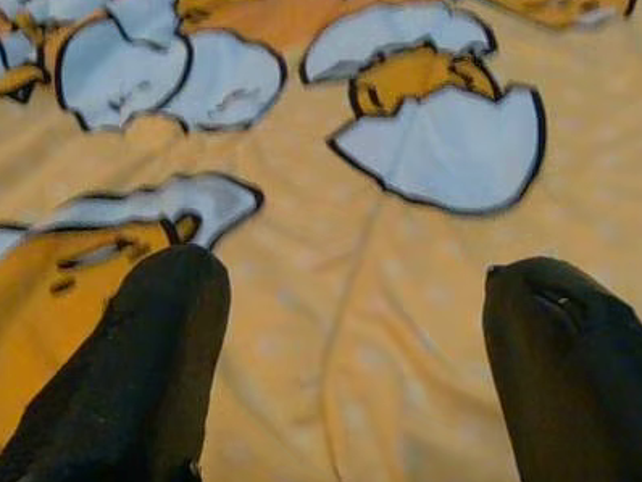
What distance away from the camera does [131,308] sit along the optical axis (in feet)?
0.270

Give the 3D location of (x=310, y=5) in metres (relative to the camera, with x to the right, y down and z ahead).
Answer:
(-0.009, -0.203, 0.569)

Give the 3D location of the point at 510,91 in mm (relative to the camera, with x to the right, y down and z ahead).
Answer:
(120, -95, 419)

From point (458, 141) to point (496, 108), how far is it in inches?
1.58

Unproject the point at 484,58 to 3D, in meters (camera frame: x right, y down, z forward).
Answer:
(0.112, -0.124, 0.451)

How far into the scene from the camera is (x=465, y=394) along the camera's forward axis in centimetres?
27.4

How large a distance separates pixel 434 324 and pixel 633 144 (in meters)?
0.169

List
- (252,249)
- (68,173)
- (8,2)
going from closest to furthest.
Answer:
(252,249), (68,173), (8,2)

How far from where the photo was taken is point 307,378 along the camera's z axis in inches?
10.85

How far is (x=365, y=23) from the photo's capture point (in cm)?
51.8

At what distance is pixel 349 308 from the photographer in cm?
30.1

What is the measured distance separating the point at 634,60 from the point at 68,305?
374 mm

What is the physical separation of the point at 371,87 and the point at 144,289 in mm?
374

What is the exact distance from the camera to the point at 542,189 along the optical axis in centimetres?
34.9

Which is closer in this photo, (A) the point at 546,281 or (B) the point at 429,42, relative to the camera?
(A) the point at 546,281

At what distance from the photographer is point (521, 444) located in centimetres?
9.0

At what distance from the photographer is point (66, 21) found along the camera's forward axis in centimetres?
59.6

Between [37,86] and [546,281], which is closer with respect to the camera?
[546,281]

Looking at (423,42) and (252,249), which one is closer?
(252,249)

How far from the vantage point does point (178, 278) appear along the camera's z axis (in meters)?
0.089

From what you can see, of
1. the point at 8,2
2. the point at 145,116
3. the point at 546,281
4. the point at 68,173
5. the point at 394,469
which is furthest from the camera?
the point at 8,2

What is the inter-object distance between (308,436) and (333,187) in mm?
148

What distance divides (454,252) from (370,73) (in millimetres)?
183
